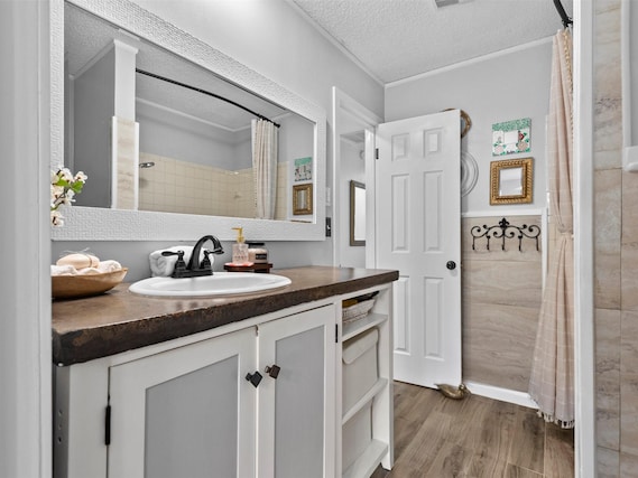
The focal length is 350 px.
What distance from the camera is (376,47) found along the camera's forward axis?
2.45 metres

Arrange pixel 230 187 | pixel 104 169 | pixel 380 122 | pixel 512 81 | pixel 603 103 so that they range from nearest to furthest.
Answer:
pixel 603 103 < pixel 104 169 < pixel 230 187 < pixel 512 81 < pixel 380 122

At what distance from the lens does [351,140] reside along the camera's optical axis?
13.0 feet

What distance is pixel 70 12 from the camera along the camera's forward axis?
43.0 inches

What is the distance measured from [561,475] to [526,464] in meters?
0.14

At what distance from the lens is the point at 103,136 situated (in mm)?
1180

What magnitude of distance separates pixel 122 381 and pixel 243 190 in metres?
1.12

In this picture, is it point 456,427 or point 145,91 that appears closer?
point 145,91

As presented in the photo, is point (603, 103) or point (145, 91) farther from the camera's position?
point (145, 91)

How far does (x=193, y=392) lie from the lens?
0.81 metres

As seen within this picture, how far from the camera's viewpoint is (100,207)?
1.16m

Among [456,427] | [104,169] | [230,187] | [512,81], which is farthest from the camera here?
[512,81]

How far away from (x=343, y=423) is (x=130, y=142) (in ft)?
4.43

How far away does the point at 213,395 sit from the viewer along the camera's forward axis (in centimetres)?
85

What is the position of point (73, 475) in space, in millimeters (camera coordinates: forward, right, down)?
(605, -424, 409)

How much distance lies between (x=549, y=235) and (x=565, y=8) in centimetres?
133

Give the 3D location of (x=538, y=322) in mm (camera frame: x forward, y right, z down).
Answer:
(2127, 1338, 512)

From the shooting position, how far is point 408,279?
8.99 feet

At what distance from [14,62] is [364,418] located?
5.92 feet

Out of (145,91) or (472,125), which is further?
(472,125)

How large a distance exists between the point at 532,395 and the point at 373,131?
2.17 metres

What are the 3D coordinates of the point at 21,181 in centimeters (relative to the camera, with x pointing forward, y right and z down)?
(32, -27, -5)

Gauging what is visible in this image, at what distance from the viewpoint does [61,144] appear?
1.06m
